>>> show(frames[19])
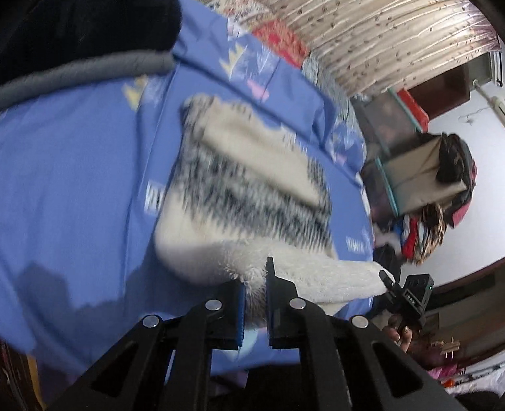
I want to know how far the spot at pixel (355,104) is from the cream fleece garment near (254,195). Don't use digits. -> one thousand three hundred ninety millimetres
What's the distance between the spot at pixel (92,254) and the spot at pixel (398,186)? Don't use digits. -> one thousand two hundred thirty-one millimetres
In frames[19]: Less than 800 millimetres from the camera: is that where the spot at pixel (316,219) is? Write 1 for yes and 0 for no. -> 1
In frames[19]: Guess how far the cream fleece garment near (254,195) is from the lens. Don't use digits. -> three hundred sixty-four millimetres
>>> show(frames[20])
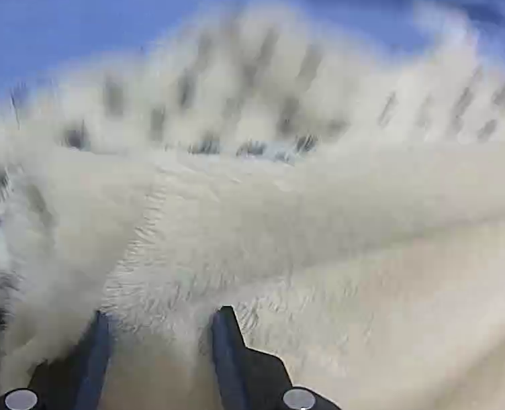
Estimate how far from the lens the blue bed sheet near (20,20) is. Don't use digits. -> one hundred ninety-four millimetres
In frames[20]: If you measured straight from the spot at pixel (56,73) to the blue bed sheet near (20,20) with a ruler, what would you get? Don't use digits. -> fifty-five millimetres
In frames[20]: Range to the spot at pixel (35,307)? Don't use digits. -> one hundred five millimetres
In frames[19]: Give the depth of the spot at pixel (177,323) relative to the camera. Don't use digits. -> sixty-six millimetres
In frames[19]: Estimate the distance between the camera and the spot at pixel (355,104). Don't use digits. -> one thousand two hundred forty-six millimetres
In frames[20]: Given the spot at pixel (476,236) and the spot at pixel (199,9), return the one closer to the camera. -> the spot at pixel (476,236)
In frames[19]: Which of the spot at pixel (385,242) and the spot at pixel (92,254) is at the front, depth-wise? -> the spot at pixel (92,254)
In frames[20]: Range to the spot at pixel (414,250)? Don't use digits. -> one hundred thirty-nine millimetres
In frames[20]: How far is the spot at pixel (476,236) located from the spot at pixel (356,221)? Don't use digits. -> fifty-seven millimetres
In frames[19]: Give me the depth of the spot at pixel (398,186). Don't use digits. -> nine hundred one millimetres
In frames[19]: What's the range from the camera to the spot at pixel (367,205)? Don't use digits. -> nine hundred forty-eight millimetres
